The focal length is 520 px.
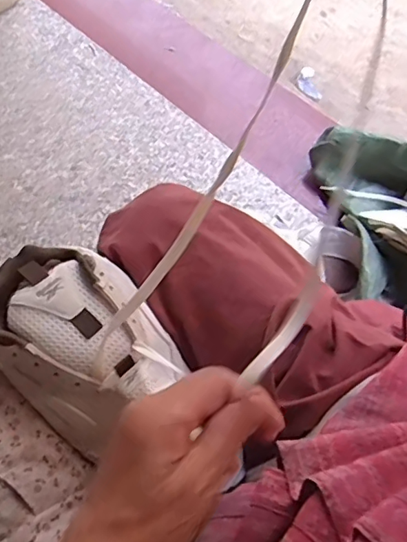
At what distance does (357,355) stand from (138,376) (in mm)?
169

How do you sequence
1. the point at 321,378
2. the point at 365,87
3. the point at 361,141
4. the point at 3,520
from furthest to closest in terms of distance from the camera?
the point at 365,87, the point at 361,141, the point at 321,378, the point at 3,520

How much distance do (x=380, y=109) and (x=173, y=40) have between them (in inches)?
21.49

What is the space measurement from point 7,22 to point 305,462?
1.35 meters

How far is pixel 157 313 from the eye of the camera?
0.43 metres

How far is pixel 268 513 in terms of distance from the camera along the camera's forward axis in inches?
12.50

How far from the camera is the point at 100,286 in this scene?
396 mm

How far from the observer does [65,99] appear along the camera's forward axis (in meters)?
1.16

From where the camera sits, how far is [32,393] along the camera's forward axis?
39.5 centimetres

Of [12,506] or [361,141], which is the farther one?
[361,141]

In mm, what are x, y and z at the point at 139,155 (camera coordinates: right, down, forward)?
(-134, -242, 1062)

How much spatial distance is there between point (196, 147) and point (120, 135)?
16.7 cm

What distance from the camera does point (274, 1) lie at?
56.04 inches

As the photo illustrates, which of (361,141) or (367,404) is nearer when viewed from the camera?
(367,404)

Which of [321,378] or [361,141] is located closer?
[321,378]

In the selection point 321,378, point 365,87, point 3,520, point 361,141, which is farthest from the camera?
point 365,87

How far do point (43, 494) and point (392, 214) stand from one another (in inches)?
31.25

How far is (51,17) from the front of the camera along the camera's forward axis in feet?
4.22

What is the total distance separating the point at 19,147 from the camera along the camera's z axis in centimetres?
107.8

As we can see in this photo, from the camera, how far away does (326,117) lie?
112.9 centimetres

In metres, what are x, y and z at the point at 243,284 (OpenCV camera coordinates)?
(0.032, 0.010, 0.428)

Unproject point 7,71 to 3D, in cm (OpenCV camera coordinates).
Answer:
(-46.8, -47.7, 118.4)

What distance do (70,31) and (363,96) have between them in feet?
2.42
